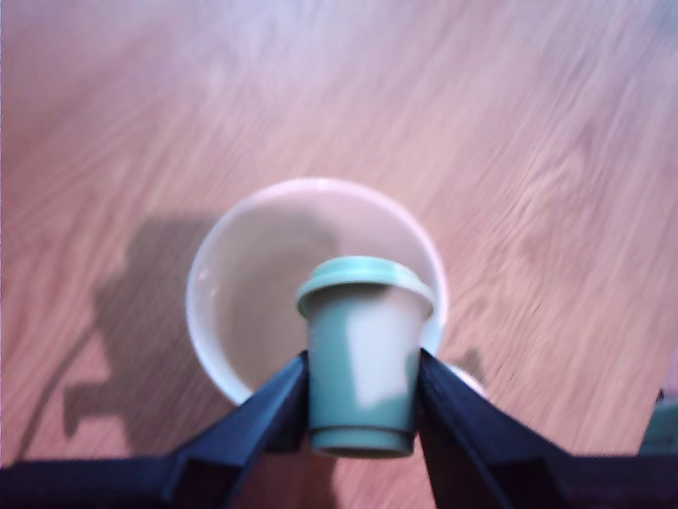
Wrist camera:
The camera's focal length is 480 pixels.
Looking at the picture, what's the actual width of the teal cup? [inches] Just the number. 1.0
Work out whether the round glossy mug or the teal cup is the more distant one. round glossy mug
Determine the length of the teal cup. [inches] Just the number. 1.8
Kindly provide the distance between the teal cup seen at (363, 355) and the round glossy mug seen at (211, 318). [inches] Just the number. 2.6
